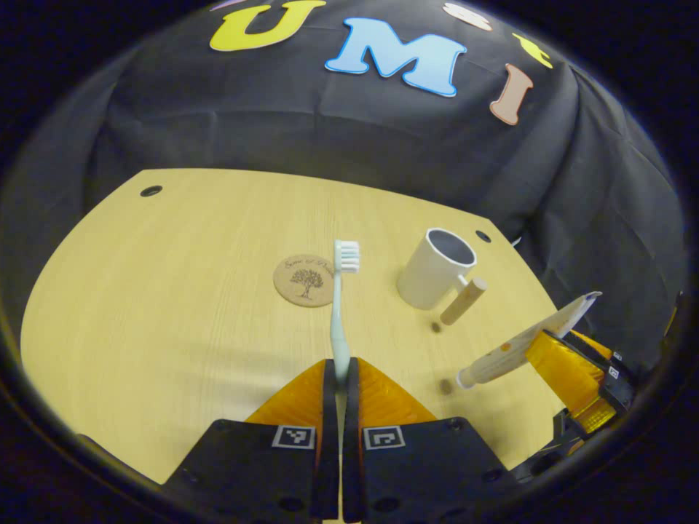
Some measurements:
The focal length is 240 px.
**Work out how far pixel (455, 250) is from the camera's viewpoint. I need it in mm. Leave out the unit.**
341

**Quick one: pixel (304, 387) nearer the lens than pixel (370, 210)?**
yes

**distance from pixel (408, 119) to pixel (304, 387)? I need it in mm. Leave out the unit.**
733

